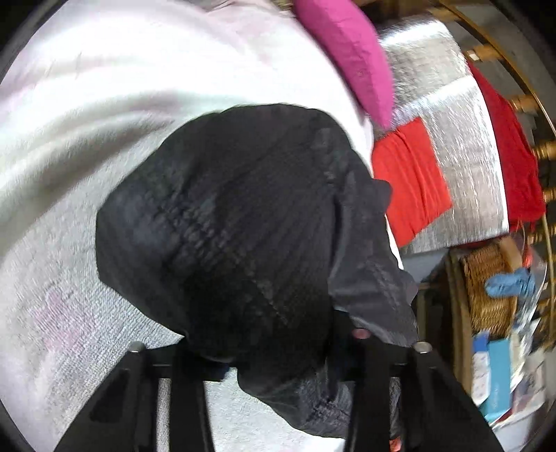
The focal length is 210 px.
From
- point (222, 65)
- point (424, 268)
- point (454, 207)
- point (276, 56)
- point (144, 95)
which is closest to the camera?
point (144, 95)

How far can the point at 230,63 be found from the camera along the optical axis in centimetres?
16.9

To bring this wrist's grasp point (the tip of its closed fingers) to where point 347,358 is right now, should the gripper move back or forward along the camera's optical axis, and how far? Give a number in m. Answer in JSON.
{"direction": "back", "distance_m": 0.057}

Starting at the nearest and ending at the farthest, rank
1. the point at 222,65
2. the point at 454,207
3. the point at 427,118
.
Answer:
the point at 222,65
the point at 427,118
the point at 454,207

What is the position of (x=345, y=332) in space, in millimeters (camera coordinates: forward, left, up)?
(85, -31, -42)

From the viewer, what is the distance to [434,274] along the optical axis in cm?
91.1

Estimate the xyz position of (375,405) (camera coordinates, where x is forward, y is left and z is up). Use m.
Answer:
(0.043, -0.028, -0.048)

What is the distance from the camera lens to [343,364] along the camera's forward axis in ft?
0.235

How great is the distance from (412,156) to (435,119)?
0.223 metres

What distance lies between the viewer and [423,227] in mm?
665

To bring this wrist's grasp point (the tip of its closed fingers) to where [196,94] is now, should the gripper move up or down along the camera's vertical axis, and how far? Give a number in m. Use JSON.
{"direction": "up", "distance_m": 0.142}

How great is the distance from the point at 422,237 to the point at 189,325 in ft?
3.418

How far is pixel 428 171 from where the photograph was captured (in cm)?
61.5

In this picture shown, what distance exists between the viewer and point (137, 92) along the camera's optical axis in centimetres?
8.6

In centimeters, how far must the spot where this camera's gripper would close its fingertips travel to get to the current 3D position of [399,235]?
66.5

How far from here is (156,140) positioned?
0.303 feet

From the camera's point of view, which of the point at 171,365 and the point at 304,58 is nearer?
the point at 171,365

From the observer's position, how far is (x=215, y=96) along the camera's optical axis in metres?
0.139

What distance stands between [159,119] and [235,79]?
0.119 m

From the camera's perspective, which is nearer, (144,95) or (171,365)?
(171,365)

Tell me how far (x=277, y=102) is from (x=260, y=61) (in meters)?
0.090

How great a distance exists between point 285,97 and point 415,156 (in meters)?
0.603

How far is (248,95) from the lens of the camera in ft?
0.574

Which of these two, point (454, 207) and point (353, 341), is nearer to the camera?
point (353, 341)

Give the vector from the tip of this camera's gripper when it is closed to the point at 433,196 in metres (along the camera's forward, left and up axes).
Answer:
(0.510, -0.600, 0.194)

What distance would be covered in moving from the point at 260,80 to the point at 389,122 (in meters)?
0.256

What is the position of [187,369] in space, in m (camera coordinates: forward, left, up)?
(0.063, 0.033, -0.048)
